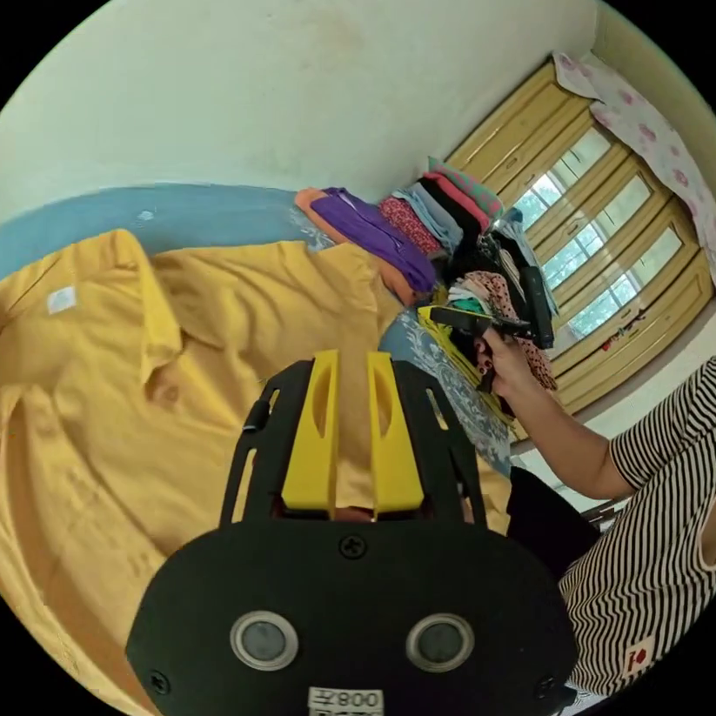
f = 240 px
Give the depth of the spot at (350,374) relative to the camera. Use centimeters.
33.9 centimeters

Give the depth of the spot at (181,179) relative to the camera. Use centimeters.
35.7 centimeters

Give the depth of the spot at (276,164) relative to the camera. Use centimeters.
51.4 centimeters

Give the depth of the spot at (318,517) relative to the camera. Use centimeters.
6.0 centimeters

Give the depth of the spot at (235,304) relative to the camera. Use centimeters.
28.4 centimeters

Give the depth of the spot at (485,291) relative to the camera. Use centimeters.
51.1 centimeters

